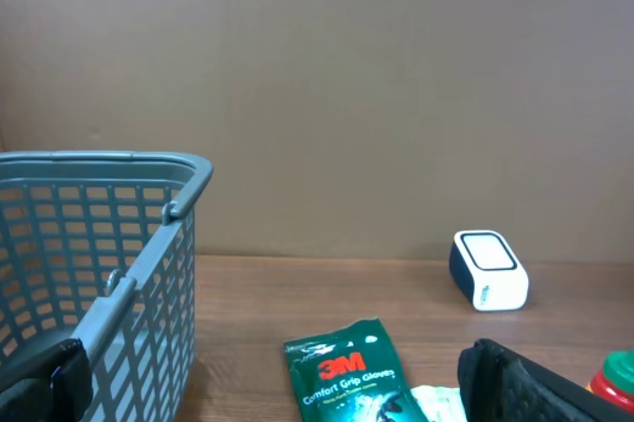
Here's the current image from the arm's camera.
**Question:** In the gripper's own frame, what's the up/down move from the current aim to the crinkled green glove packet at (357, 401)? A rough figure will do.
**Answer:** Down: 30 cm

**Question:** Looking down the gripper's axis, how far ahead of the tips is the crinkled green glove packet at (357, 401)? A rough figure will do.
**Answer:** 23 cm

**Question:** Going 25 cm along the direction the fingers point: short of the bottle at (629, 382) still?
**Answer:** Nope

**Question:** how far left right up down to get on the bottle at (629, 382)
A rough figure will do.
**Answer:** Right: 28 cm and down: 19 cm

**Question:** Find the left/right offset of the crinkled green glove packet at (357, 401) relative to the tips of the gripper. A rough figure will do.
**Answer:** Right: 8 cm

